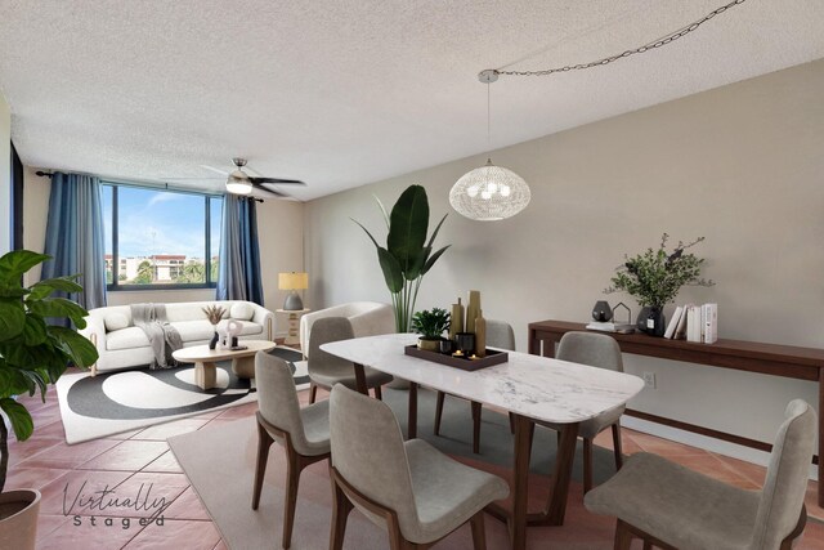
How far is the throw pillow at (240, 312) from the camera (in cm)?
580.9
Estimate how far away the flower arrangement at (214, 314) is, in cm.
443.8
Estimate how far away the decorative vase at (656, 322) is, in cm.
273.8
